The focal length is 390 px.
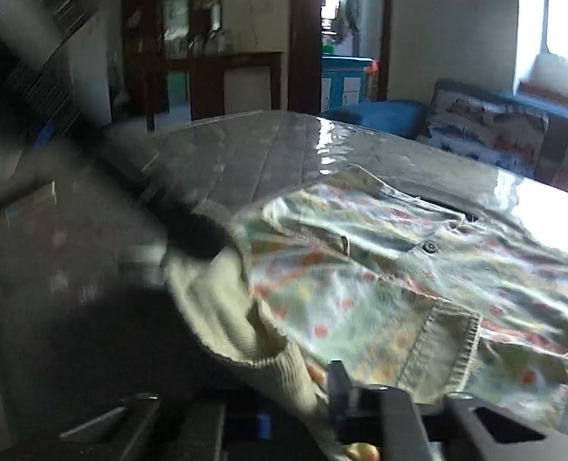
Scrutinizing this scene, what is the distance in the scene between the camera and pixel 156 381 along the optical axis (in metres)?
0.21

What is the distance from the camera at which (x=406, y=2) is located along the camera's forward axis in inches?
76.85

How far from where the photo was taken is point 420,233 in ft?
1.22

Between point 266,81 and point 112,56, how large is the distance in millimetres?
2710

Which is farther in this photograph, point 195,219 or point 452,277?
point 452,277

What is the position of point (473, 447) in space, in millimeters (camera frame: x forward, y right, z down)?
(58, 36, 40)

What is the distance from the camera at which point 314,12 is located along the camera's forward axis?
2654 mm

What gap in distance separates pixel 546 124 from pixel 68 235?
1.90 m

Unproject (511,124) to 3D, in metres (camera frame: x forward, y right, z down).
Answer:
(1.571, 1.068, -0.537)

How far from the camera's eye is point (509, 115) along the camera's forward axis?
1574 millimetres

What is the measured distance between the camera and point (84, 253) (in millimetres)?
344

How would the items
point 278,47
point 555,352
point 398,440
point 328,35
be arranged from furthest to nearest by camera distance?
1. point 328,35
2. point 278,47
3. point 555,352
4. point 398,440

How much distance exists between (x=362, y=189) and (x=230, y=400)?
40.3 centimetres

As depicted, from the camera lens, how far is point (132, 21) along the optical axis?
13.820 feet

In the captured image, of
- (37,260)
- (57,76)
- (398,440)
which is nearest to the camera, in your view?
(398,440)

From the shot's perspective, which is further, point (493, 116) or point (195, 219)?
point (493, 116)

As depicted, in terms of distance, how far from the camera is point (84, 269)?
0.32m

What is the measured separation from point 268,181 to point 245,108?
2939 mm

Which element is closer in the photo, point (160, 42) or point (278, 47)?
point (278, 47)

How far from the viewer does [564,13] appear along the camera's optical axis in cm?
182.0

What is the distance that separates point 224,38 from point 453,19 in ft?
6.25

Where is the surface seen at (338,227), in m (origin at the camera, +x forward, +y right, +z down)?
(0.378, 0.053, -0.003)

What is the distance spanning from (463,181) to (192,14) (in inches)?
152.39
